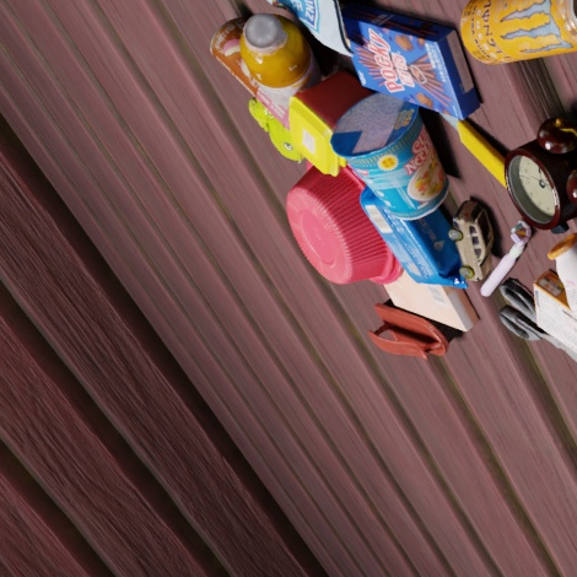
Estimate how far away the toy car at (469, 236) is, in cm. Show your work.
Edges: (462, 202), (484, 277)
Real span: about 8.2 cm
Apparent span = sqrt((484 - 462)^2 + (277 - 202)^2) = 78 px
Focal length: about 1130 px
Distance from the camera = focal length * real span / apparent span = 1130 * 8.2 / 78 = 118.8 cm
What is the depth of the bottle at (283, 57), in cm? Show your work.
Edges: (253, 14), (296, 92)
Real span: about 9.2 cm
Apparent span = sqrt((296 - 253)^2 + (92 - 14)^2) = 89 px
Distance from the camera = focal length * real span / apparent span = 1130 * 9.2 / 89 = 116.8 cm
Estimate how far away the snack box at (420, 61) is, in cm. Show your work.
Edges: (342, 8), (478, 108)
Real span: about 15.9 cm
Apparent span = sqrt((478 - 342)^2 + (108 - 8)^2) = 169 px
Distance from the camera = focal length * real span / apparent span = 1130 * 15.9 / 169 = 106.3 cm
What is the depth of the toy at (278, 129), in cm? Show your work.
Edges: (252, 98), (299, 162)
Real span: about 9.9 cm
Apparent span = sqrt((299 - 252)^2 + (162 - 98)^2) = 79 px
Distance from the camera = focal length * real span / apparent span = 1130 * 9.9 / 79 = 141.6 cm
